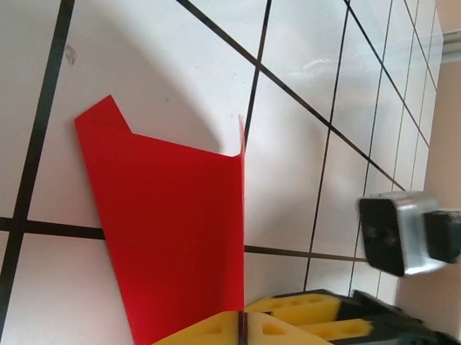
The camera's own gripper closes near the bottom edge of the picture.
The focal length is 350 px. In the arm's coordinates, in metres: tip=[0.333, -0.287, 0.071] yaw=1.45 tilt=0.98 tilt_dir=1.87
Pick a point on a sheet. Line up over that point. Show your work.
Sheet: at (170, 228)
Spot straight below the gripper: (114, 283)
Offset right in the picture: about 0.022 m
Offset up in the picture: about 0.019 m
Picture right, in the arm's axes = (cos(yaw), sin(yaw)) = (cos(1.45), sin(1.45)) = (0.121, 0.993)
Picture up, in the arm's axes = (-sin(yaw), cos(yaw)) = (-0.993, 0.121)
Move = offset right * picture right + offset up * picture up = 0.022 * (0.121, 0.993) + 0.019 * (-0.993, 0.121) = (-0.016, 0.024) m
New position = tip + move = (0.333, -0.287) + (-0.016, 0.024) = (0.317, -0.263) m
Length of the move = sqrt((-0.016)^2 + 0.024^2) = 0.029 m
Lined up before the move (within 0.02 m)? 0.029 >= 0.02, so no
